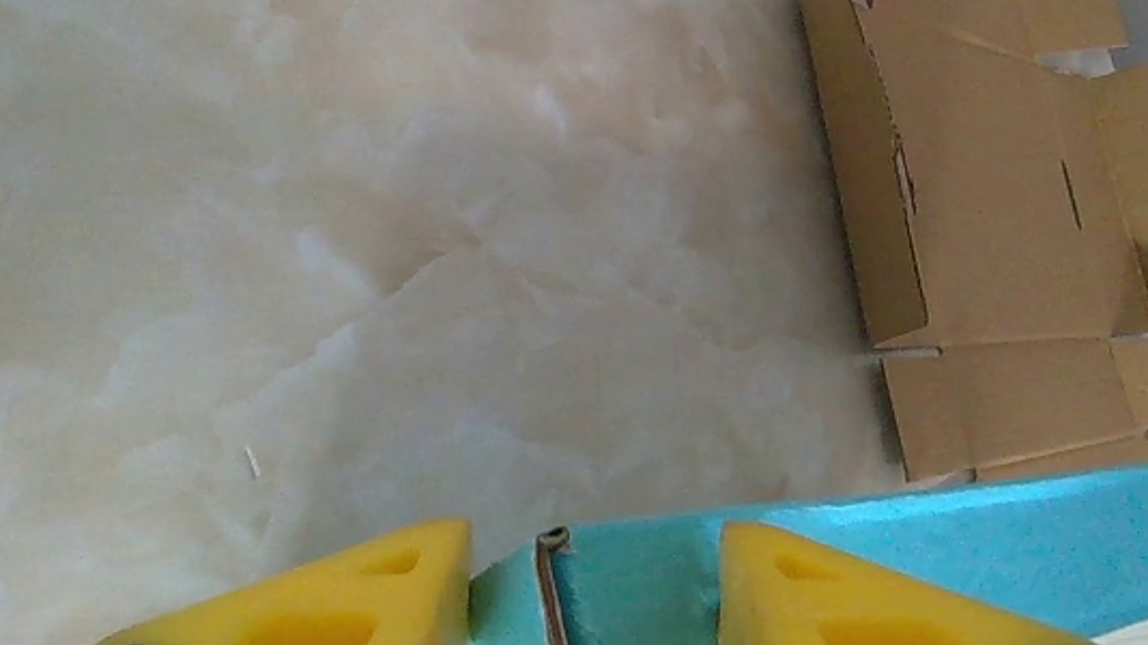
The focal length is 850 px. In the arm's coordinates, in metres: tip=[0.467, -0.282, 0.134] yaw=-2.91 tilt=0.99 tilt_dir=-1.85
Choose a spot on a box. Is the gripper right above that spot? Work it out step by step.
Box: at (1041, 218)
Going straight down, the gripper lands at: (597, 567)
Error right in the picture: about 0.345 m
Error up in the picture: about 0.166 m
Picture right, in the arm's axes = (cos(yaw), sin(yaw)) = (cos(-2.91), sin(-2.91)) = (-0.973, -0.230)
Picture up, in the arm's axes = (-sin(yaw), cos(yaw)) = (0.230, -0.973)
Move = error right * picture right + error up * picture up = 0.345 * (-0.973, -0.230) + 0.166 * (0.230, -0.973) = (-0.298, -0.241) m
Target = tip + move = (0.467, -0.282) + (-0.298, -0.241) = (0.169, -0.523) m
Distance to move = sqrt((-0.298)^2 + (-0.241)^2) = 0.383 m
Lined up (within 0.02 m)? 0.383 >= 0.02, so no
